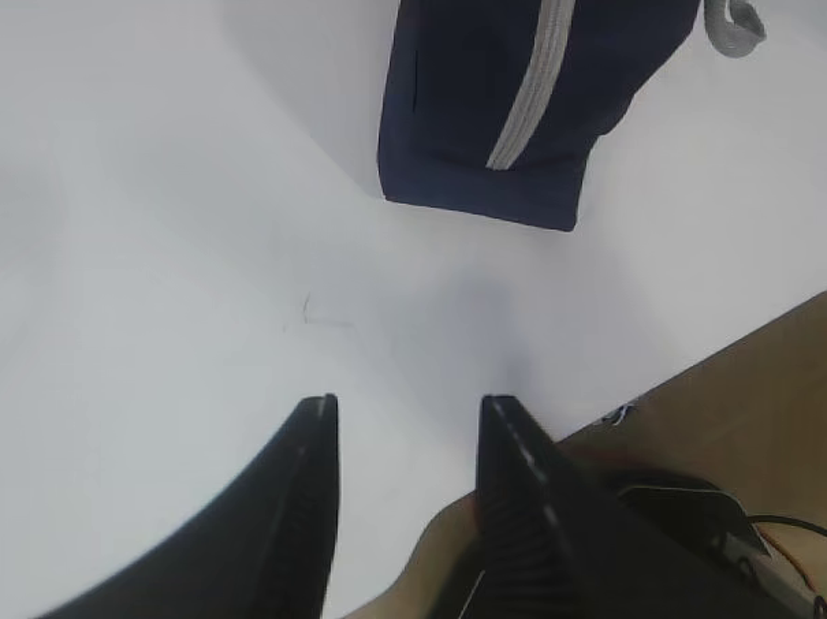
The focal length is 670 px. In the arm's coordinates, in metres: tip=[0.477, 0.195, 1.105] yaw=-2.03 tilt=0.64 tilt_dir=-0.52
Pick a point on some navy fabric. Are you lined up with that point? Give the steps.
Navy fabric: pixel (639, 34)
Where the gripper would land if it went straight down: (378, 452)
Offset right in the picture ≈ 0.121 m
Offset up in the picture ≈ 0.197 m
Picture right, in the arm's axes = (cos(yaw), sin(yaw)) = (cos(-2.03), sin(-2.03)) = (-0.443, -0.896)
Picture up, in the arm's axes = (-sin(yaw), cos(yaw)) = (0.896, -0.443)
Move = offset right * picture right + offset up * picture up = 0.121 * (-0.443, -0.896) + 0.197 * (0.896, -0.443) = (0.123, -0.196) m
Target = tip + move = (0.477, 0.195) + (0.123, -0.196) = (0.600, -0.001) m
Length of the move = sqrt(0.123^2 + (-0.196)^2) = 0.231 m
Lined up (within 0.02 m)? 0.231 >= 0.02, so no
